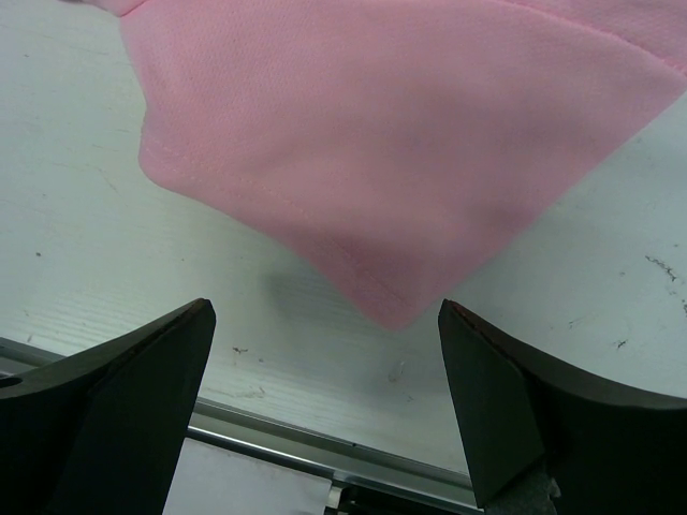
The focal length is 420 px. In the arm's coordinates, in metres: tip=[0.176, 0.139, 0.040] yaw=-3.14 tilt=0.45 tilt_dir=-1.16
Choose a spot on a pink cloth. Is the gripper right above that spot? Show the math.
Pink cloth: at (392, 136)
Going straight down, the gripper lands at: (343, 269)
Error right in the image: about 0.017 m
Error up in the image: about 0.055 m
Image right, in the arm's axes = (cos(yaw), sin(yaw)) = (cos(-3.14), sin(-3.14)) = (-1.000, -0.002)
Image up, in the arm's axes = (-sin(yaw), cos(yaw)) = (0.002, -1.000)
Move = error right * image right + error up * image up = 0.017 * (-1.000, -0.002) + 0.055 * (0.002, -1.000) = (-0.017, -0.055) m
Target = tip + move = (0.176, 0.139) + (-0.017, -0.055) = (0.159, 0.084) m
Length of the move = sqrt((-0.017)^2 + (-0.055)^2) = 0.058 m
Lined up (within 0.02 m)? 0.058 >= 0.02, so no
